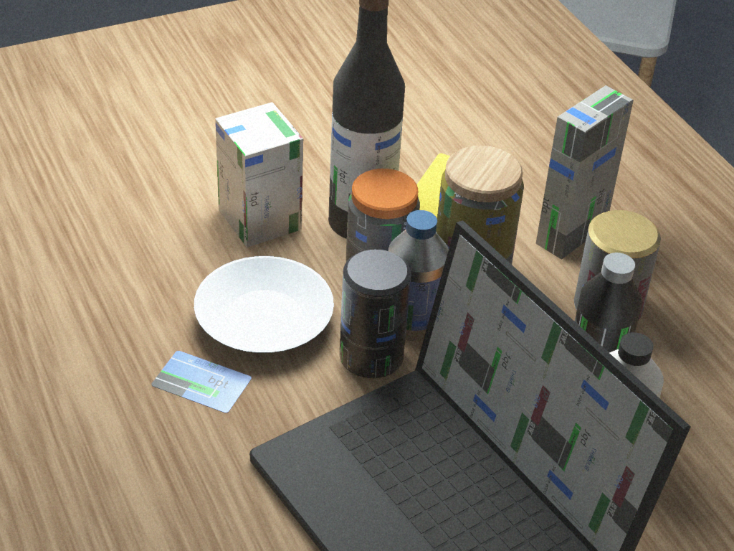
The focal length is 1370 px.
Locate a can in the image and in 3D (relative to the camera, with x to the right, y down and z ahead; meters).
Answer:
[374,313], at (0.007, 0.036, 1.313)

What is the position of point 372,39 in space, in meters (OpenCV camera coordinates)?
(0.005, -0.238, 1.381)

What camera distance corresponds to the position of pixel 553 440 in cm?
122.6

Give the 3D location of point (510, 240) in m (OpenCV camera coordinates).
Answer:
(0.151, -0.036, 1.432)

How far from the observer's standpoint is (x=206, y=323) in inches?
55.02

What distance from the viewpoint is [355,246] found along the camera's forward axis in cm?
145.6

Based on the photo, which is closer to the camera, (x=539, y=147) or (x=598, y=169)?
(x=598, y=169)

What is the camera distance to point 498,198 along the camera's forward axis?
4.526ft

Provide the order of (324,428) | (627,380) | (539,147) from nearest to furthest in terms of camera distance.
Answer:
(627,380) < (324,428) < (539,147)

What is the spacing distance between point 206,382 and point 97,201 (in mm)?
315

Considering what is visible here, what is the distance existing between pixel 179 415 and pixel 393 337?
0.730 ft

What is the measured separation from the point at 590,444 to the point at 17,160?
794mm

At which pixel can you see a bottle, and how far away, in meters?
(364, 111), 1.414 meters

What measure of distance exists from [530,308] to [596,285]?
133mm

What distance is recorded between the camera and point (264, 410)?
4.400 ft

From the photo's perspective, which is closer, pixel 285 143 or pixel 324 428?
pixel 324 428

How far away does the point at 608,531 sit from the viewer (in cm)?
119.4

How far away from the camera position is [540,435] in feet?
4.066

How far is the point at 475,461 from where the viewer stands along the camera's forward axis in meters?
1.290
